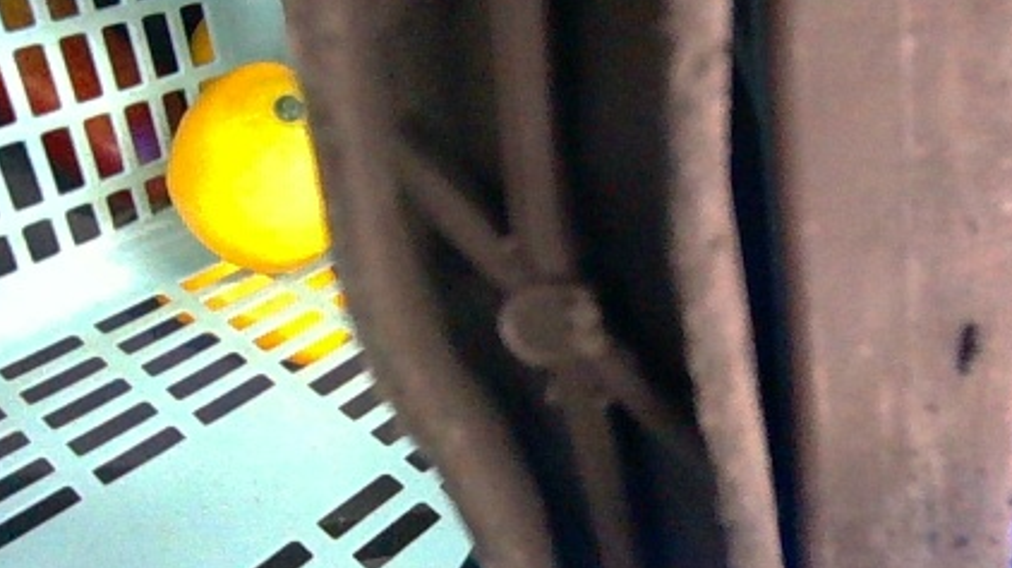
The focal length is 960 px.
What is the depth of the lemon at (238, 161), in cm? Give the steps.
Real span: about 6.2 cm
Endpoints: (220, 77), (263, 271)
Span in pixels = sqrt((263 - 220)^2 + (271 - 77)^2) = 199 px
Depth = focal length * real span / span in pixels = 960 * 6.2 / 199 = 29.9 cm
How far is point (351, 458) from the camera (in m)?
0.255
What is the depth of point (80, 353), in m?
0.293
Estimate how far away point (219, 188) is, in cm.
28.4
